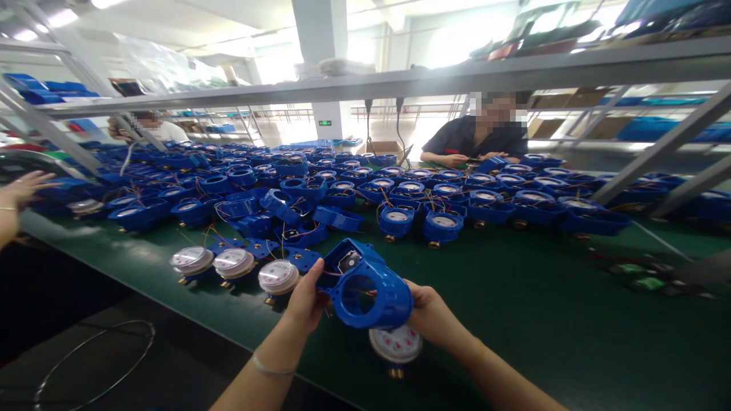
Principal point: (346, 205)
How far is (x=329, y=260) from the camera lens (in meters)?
0.302

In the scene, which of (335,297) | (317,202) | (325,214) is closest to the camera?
(335,297)

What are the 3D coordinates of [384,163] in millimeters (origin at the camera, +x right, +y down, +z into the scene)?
(222, -324, 1064)

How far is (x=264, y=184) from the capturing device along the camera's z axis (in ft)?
2.537

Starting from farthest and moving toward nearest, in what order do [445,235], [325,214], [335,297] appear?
1. [325,214]
2. [445,235]
3. [335,297]

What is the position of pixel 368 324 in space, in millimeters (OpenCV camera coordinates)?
(24, 167, 194)

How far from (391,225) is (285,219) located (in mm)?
294

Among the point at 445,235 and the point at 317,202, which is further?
the point at 317,202

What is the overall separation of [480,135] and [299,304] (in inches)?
49.28

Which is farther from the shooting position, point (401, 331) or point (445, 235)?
point (445, 235)

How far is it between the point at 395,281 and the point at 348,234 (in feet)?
1.145

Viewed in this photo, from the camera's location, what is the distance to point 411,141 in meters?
7.493

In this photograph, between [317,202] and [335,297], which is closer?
[335,297]

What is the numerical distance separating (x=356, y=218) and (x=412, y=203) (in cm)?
18.0

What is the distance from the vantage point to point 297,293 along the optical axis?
266mm

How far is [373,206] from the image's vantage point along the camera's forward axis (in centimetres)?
64.7

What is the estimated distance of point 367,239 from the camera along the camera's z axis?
1.792 ft

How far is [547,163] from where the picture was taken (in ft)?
2.528

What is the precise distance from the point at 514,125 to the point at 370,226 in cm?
89.4

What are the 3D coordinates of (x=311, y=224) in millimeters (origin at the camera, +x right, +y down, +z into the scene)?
(-100, 71, 537)

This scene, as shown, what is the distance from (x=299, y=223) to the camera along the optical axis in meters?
0.536

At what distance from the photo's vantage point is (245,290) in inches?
16.83

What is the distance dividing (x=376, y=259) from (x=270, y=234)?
0.386 meters
